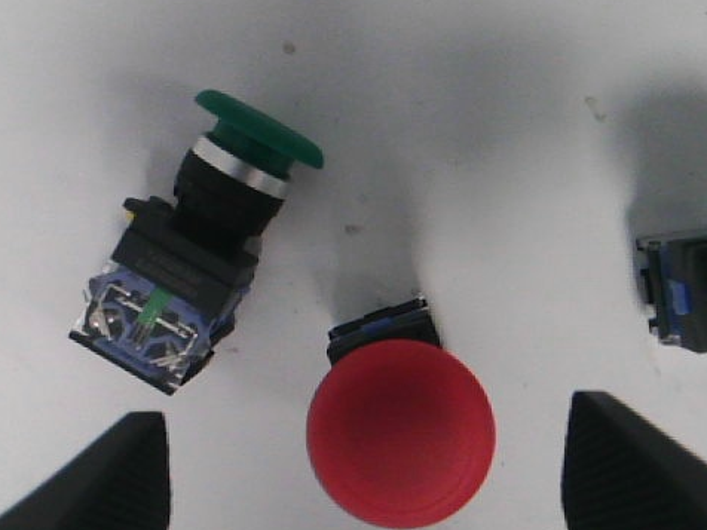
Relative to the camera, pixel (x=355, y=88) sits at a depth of 22.1 cm.
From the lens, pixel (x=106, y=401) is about 23.0 cm away.
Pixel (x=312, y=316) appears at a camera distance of 22.5 cm.
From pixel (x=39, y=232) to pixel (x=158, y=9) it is 7.7 cm.
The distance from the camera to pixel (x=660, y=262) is 19.8 cm.
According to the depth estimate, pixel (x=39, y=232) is 23.0 cm from the camera.
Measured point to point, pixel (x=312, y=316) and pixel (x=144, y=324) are 5.1 cm apart.
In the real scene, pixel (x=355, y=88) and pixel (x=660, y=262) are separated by 10.2 cm, point to point.
